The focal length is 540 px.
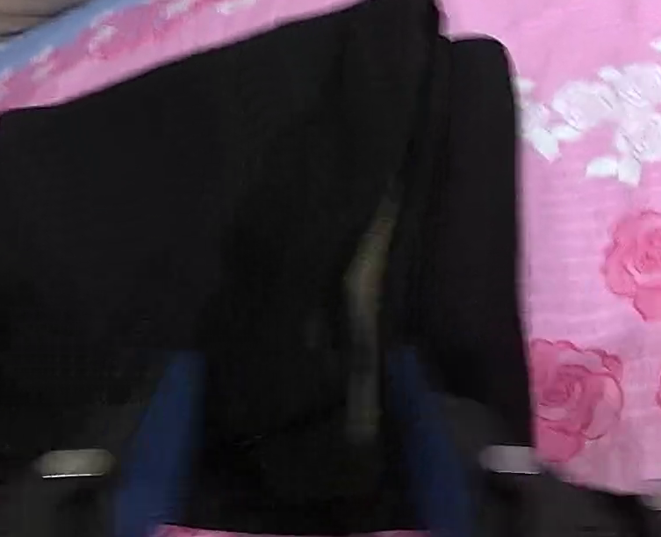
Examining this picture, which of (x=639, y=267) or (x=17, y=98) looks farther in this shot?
(x=17, y=98)

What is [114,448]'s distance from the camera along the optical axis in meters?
0.08

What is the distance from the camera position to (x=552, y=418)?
0.449ft

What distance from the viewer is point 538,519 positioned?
0.07 metres

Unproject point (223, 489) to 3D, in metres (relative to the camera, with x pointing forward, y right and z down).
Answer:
(0.145, -0.030, 0.063)

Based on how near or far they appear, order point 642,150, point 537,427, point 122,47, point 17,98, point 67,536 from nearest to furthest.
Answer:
point 67,536, point 537,427, point 642,150, point 122,47, point 17,98

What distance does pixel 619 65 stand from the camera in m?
0.19

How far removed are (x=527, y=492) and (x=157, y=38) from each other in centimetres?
43.9

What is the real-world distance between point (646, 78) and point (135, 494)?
8.67 inches

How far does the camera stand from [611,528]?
0.07m

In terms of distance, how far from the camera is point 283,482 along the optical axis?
0.459 ft

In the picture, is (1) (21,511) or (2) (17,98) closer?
(1) (21,511)

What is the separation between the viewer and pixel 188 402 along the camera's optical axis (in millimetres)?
107

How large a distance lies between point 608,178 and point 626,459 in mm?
95

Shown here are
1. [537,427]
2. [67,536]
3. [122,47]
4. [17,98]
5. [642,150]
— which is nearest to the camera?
[67,536]

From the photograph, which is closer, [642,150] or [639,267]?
[639,267]

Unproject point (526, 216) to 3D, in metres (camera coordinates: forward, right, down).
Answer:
(0.176, 0.066, -0.017)

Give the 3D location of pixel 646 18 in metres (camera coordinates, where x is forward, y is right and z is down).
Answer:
(0.201, 0.149, -0.111)

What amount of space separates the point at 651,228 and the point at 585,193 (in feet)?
0.09

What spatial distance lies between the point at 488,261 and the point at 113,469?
115 millimetres

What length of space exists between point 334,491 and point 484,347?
55mm

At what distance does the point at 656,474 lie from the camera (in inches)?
4.55

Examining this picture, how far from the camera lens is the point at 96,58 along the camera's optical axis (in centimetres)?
45.0
